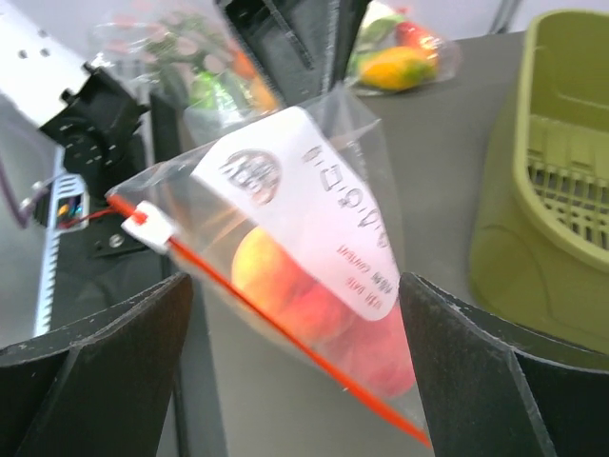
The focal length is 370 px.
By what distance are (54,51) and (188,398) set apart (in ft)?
1.125

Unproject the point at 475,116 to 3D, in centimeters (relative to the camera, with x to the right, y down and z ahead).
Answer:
(27.1, -18.2, 58.7)

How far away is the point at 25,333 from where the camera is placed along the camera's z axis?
37.1cm

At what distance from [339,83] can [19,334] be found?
39.9 cm

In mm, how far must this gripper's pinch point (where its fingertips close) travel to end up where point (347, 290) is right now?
45

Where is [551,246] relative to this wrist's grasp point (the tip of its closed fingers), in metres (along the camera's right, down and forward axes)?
(0.185, -0.010, 0.121)

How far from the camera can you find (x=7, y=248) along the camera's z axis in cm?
42.8

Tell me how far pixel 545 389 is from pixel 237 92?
0.491 metres

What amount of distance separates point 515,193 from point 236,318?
284 millimetres

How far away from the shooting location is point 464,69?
662 mm

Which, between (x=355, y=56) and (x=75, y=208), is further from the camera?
(x=355, y=56)

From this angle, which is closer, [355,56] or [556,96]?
[556,96]

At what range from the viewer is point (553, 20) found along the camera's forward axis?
0.441 metres

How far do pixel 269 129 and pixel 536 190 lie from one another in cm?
45.3

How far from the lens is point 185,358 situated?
14.51 inches

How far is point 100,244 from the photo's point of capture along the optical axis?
1.394 ft

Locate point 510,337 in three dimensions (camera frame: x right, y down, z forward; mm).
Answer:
(47, 24, 85)

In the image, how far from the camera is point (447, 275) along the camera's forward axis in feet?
1.392

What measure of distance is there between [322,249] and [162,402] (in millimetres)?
89

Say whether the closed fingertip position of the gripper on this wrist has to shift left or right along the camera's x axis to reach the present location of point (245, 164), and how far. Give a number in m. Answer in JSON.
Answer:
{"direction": "left", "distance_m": 0.019}

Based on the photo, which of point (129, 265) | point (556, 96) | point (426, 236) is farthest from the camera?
point (556, 96)

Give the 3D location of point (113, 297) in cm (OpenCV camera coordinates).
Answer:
(-20.2, 7.0, 39.3)

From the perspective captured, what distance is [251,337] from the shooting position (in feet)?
1.246

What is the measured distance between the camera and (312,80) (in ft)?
0.583

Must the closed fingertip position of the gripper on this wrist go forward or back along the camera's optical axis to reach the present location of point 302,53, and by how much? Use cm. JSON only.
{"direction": "forward", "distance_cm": 3.0}

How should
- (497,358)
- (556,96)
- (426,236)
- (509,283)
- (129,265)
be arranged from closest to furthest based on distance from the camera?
(497,358) → (509,283) → (129,265) → (426,236) → (556,96)

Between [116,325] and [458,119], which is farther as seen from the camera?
[458,119]
